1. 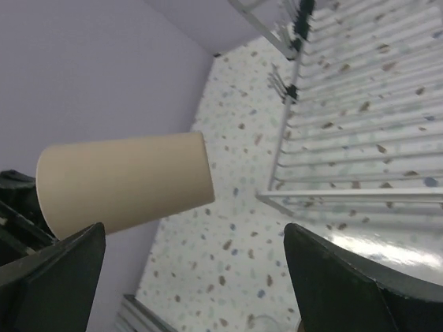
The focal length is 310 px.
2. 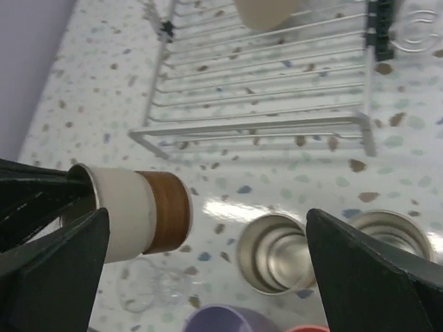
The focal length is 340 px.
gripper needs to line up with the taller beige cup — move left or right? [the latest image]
left
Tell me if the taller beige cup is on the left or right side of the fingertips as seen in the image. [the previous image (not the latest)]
left
